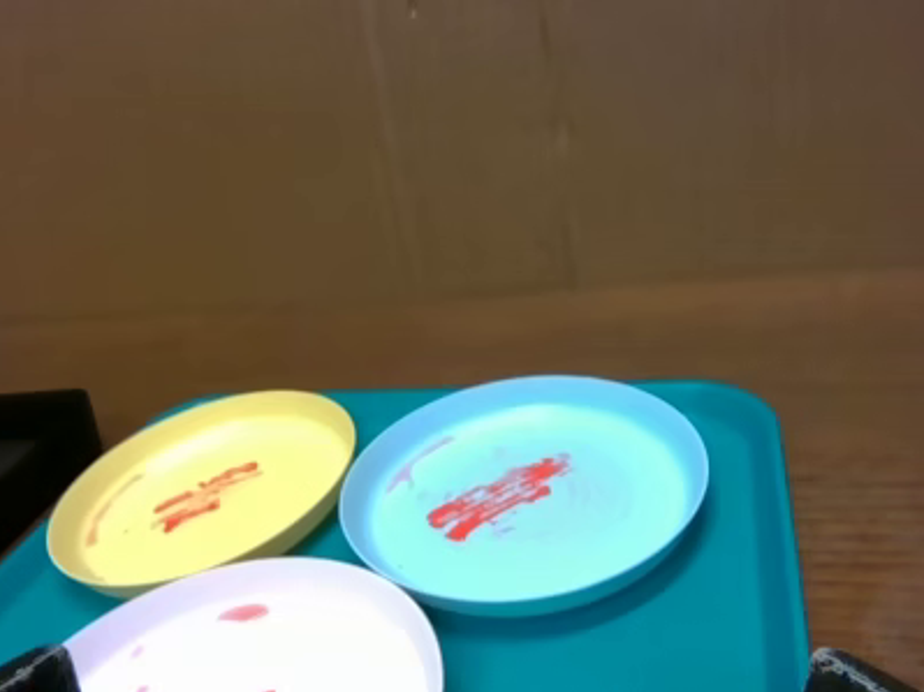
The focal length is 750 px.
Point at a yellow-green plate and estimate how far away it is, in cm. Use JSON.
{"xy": [207, 494], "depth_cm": 46.6}
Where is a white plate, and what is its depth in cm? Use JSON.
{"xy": [260, 674], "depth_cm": 32.2}
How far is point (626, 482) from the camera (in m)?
0.388
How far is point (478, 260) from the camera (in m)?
0.645
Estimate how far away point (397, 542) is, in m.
0.385
